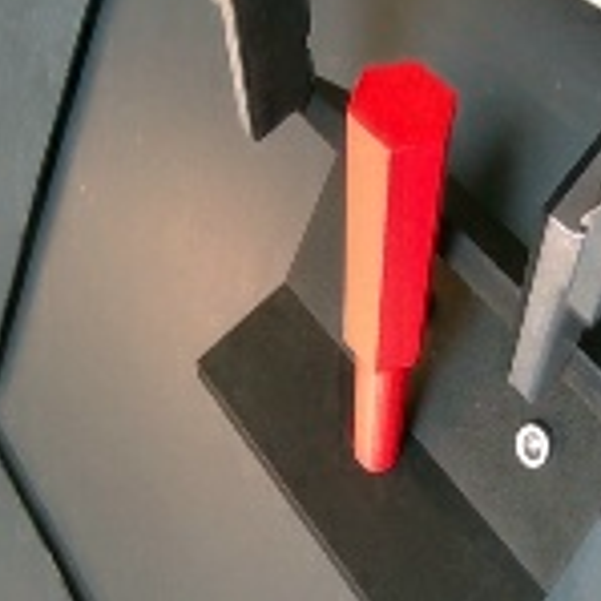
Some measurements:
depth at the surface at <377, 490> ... 8 in
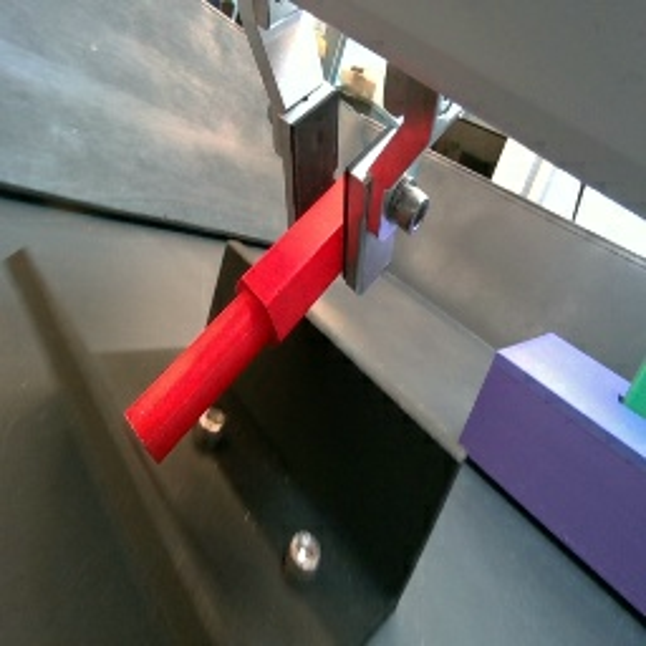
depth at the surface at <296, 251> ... 5 in
